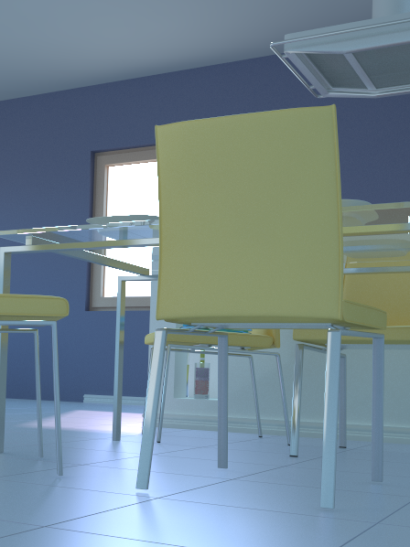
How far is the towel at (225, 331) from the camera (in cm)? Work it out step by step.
Opposite edges: (197, 329), (251, 332)
Actual span ≈ 19.3 cm
Span in pixels = √((251 - 197)² + (332 - 329)²) = 54 px
Focal length ≈ 810 px
Depth = focal length · actual span / span in pixels = 810 · 19.3 / 54 = 289.5 cm
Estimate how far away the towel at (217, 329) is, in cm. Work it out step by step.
Opposite edges: (180, 327), (251, 332)
Actual span ≈ 25.2 cm
Span in pixels = √((251 - 180)² + (332 - 327)²) = 71 px
Depth = focal length · actual span / span in pixels = 810 · 25.2 / 71 = 287.5 cm
